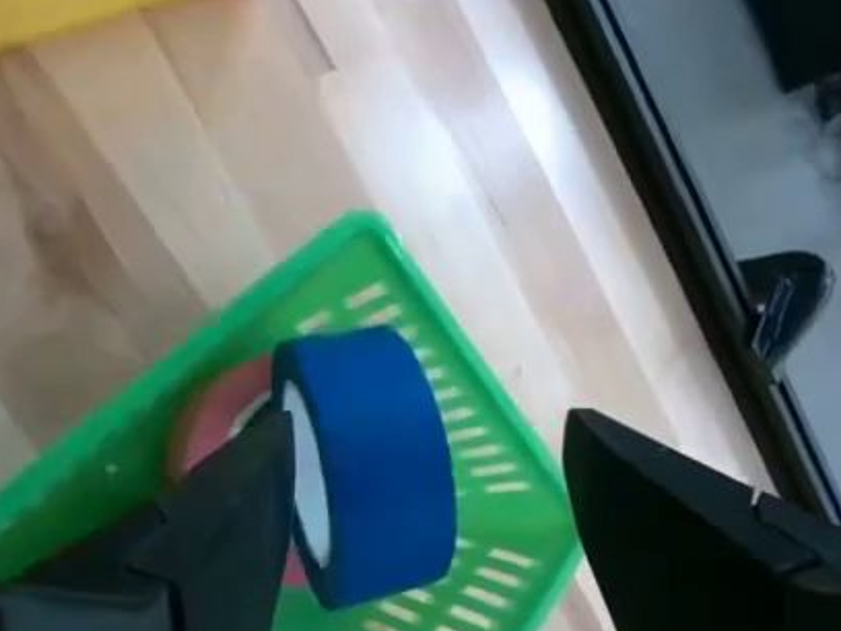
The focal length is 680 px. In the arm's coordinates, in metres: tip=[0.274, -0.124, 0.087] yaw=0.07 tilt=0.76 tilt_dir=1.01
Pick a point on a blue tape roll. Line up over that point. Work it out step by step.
Blue tape roll: pixel (374, 479)
Where the gripper would land: (415, 452)
Error right in the picture: about -0.007 m
Error up in the picture: about -0.004 m
Picture right, in the arm's axes = (cos(yaw), sin(yaw)) = (cos(0.07), sin(0.07)) = (0.998, 0.070)
Picture up, in the arm's axes = (-sin(yaw), cos(yaw)) = (-0.070, 0.998)
Move = error right * picture right + error up * picture up = -0.007 * (0.998, 0.070) + (-0.004) * (-0.070, 0.998) = (-0.007, -0.004) m
Goal = tip + move = (0.274, -0.124) + (-0.007, -0.004) = (0.267, -0.128) m
Distance to move = sqrt((-0.007)^2 + (-0.004)^2) = 0.008 m
Already lined up (within 0.02 m)? 0.008 < 0.02, so yes
